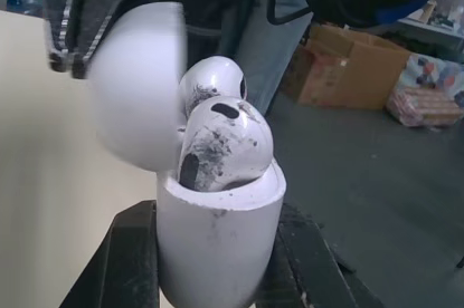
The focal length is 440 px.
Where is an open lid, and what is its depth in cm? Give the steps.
Pixel: (133, 88)
Edge pixels: (132, 163), (138, 7)
Size in the image = sqrt((138 - 132)^2 + (163 - 7)^2) = 156 px
Physical size: about 2.7 cm
Distance from the camera = focal length * physical size / size in the image = 440 * 2.7 / 156 = 7.6 cm
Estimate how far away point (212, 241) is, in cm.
6.5
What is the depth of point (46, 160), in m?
0.27
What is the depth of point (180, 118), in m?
0.07
